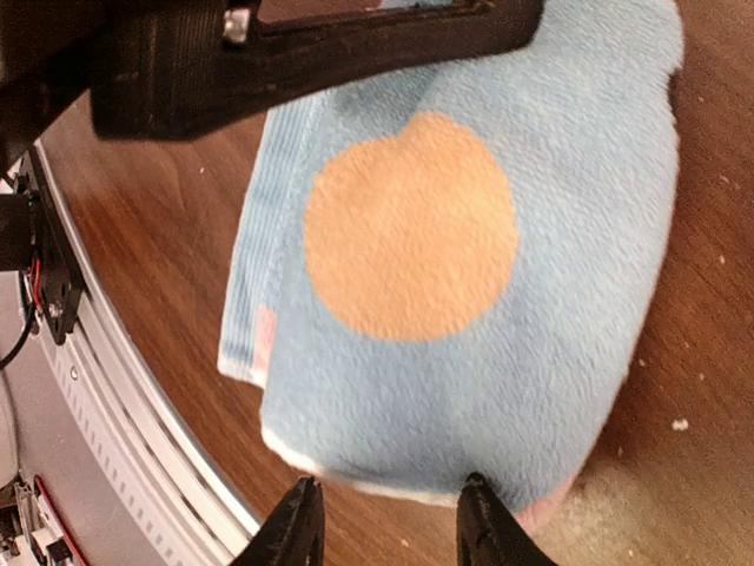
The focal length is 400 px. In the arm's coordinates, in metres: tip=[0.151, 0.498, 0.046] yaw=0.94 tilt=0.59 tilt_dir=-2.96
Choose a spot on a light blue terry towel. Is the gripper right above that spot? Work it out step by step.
Light blue terry towel: at (449, 254)
Spot straight below the gripper: (389, 494)
Error right in the image ≈ 0.015 m
Error up in the image ≈ 0.061 m
Image right, in the arm's axes = (cos(yaw), sin(yaw)) = (cos(0.94), sin(0.94)) = (0.590, 0.808)
Image up, in the arm's axes = (-sin(yaw), cos(yaw)) = (-0.808, 0.590)
Move = error right × image right + error up × image up = 0.015 × (0.590, 0.808) + 0.061 × (-0.808, 0.590) = (-0.040, 0.048) m
New position = tip + move = (0.151, 0.498) + (-0.040, 0.048) = (0.111, 0.546) m
Distance to move = √((-0.040)² + 0.048²) = 0.062 m
Lined up (within 0.02 m)? 0.062 ≥ 0.02, so no
